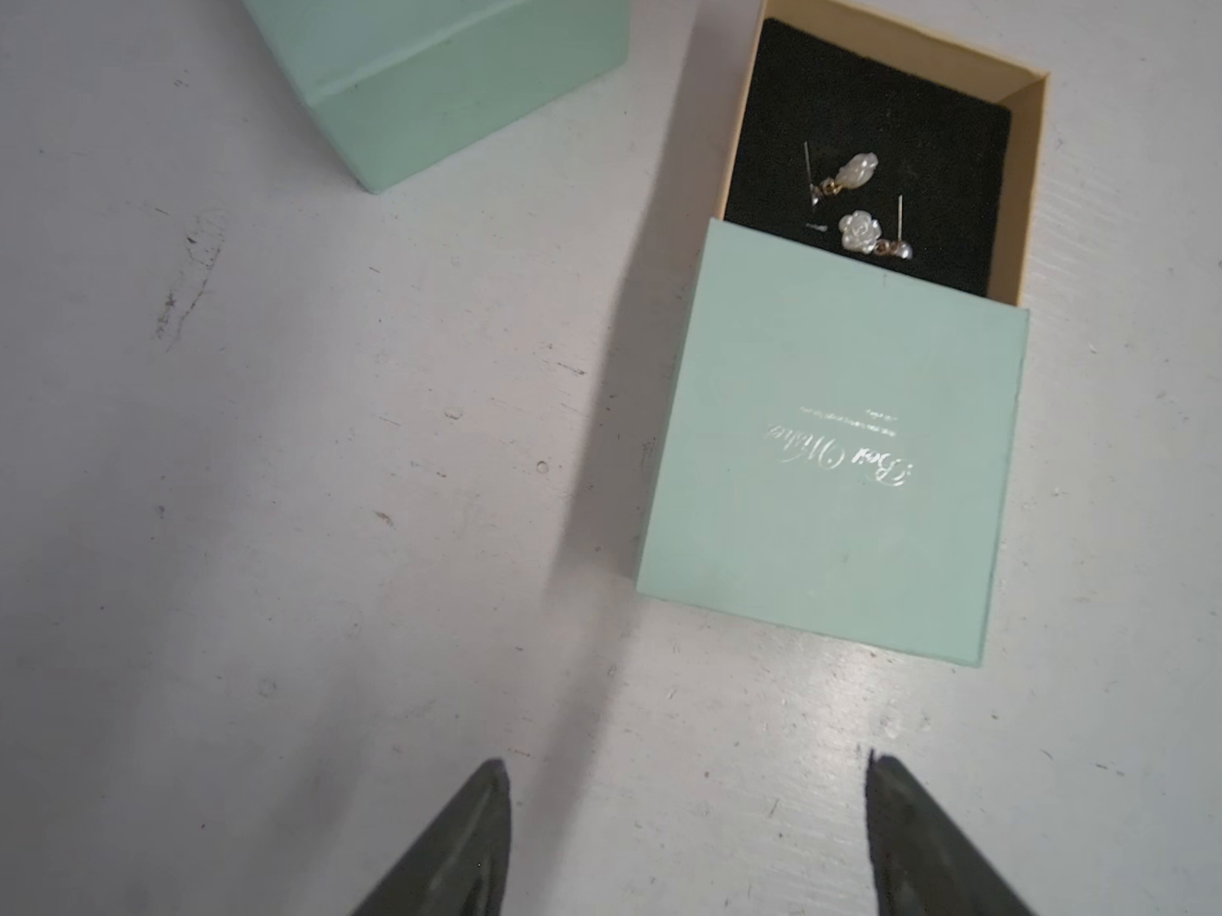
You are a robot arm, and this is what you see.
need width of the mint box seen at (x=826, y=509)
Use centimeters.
Around 9.0 centimeters.
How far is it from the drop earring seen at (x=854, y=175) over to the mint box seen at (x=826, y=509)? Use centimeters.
Around 9.5 centimeters.
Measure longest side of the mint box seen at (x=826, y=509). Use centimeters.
Around 16.9 centimeters.
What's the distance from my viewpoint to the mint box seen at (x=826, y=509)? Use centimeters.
Around 13.8 centimeters.
